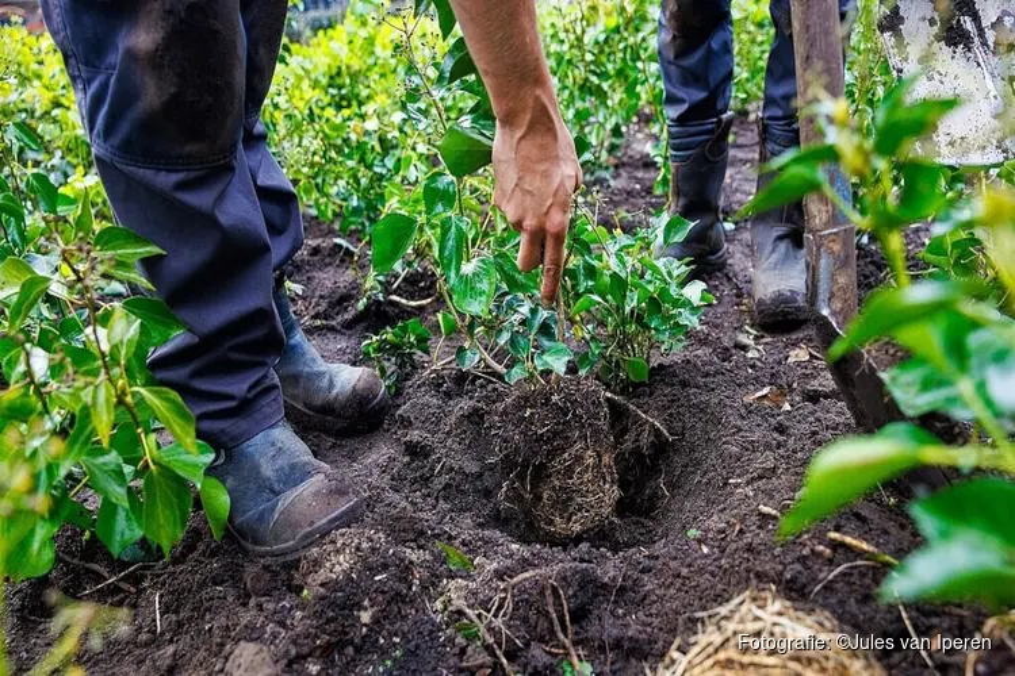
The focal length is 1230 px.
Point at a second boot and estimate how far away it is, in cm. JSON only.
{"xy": [778, 256], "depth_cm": 158.8}
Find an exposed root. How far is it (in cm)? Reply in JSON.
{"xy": [864, 549], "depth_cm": 93.4}
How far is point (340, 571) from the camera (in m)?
1.064
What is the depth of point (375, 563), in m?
1.071
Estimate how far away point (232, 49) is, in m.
1.118
